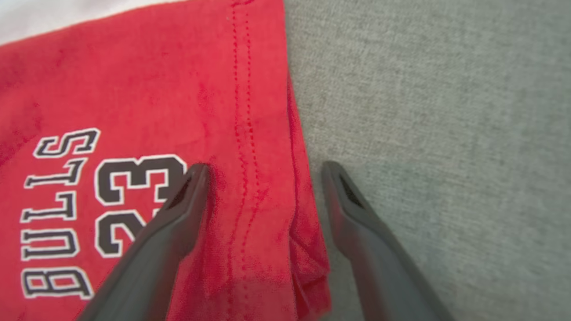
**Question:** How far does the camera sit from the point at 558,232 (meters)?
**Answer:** The point at 558,232 lies at roughly 0.096 meters from the camera.

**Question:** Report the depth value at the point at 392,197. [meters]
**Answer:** Along the camera's viewing axis, the point at 392,197 is 0.105 meters out.

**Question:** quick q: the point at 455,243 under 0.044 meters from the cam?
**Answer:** No.

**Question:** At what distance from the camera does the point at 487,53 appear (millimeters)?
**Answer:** The camera is separated from the point at 487,53 by 110 millimeters.

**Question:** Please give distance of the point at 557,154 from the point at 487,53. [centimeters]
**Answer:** Measured in 3D, the distance from the point at 557,154 to the point at 487,53 is 4.1 centimeters.

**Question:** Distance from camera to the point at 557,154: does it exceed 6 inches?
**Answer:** No.

